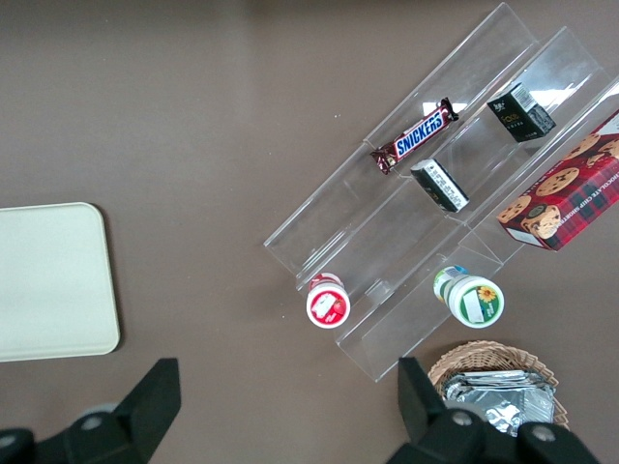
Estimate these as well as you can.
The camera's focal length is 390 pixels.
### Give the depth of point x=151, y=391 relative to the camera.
11.8 centimetres

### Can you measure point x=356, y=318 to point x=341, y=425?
20.8 centimetres

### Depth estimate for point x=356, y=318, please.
59.7 centimetres

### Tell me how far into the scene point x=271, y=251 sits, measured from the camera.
62.9 centimetres

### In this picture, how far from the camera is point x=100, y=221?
62.7 centimetres

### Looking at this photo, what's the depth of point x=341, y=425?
65.9 centimetres

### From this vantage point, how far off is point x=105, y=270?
63.7 centimetres

